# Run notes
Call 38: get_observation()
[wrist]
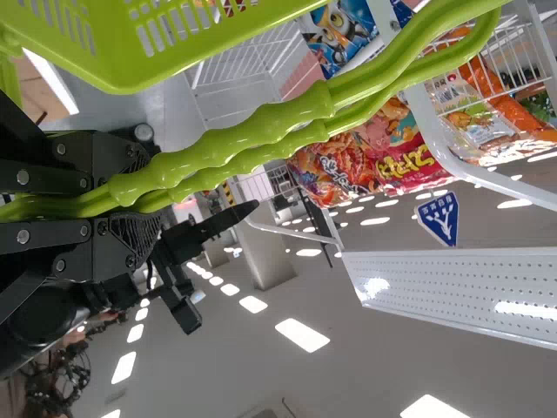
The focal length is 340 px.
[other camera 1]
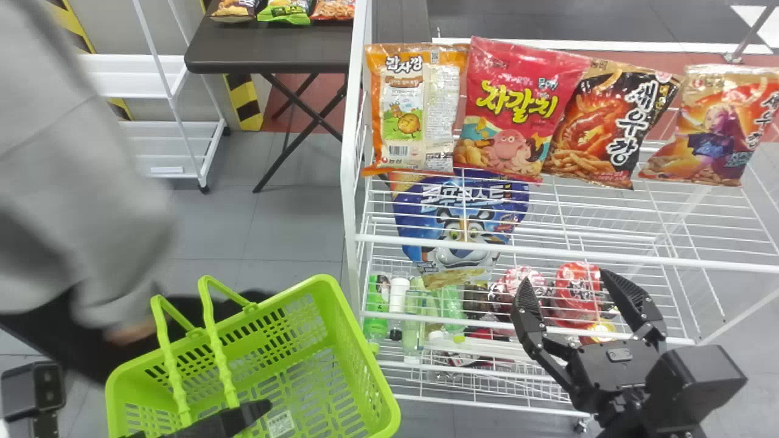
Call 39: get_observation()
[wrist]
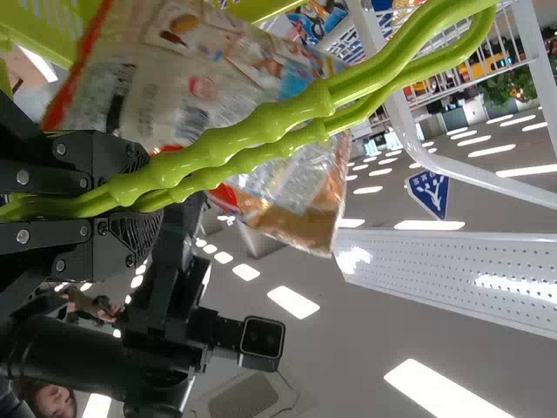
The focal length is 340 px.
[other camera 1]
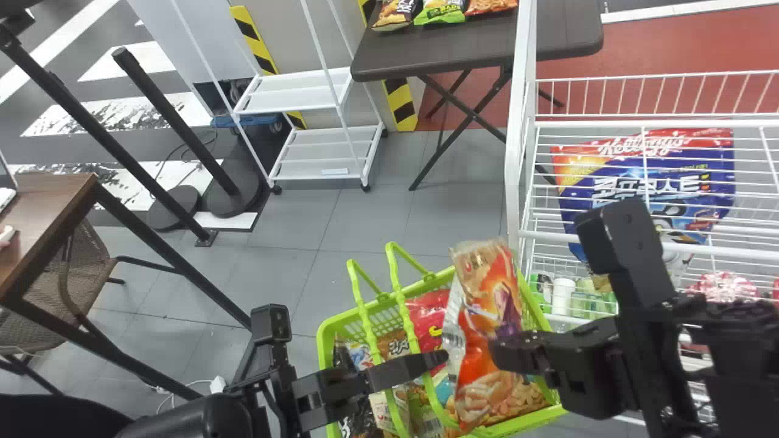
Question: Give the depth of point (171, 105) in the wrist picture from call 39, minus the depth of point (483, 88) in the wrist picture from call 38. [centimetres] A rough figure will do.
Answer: -28 cm

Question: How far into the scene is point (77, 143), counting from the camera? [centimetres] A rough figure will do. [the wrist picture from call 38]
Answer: 15 cm

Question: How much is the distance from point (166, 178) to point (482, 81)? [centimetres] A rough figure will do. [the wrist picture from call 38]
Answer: 52 cm

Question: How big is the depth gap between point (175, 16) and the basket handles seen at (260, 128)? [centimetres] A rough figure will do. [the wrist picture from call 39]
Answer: 11 cm

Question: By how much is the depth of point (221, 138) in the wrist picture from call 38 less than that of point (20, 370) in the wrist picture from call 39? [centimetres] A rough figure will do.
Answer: 14 cm

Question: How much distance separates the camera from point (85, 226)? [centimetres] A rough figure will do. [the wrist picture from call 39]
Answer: 14 cm

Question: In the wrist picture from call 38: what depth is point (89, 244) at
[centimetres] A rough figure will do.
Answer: 14 cm

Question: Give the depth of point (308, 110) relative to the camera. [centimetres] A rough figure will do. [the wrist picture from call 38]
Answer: 13 cm

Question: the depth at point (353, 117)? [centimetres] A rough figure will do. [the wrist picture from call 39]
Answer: 14 cm

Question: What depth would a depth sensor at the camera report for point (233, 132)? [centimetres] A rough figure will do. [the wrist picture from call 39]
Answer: 12 cm

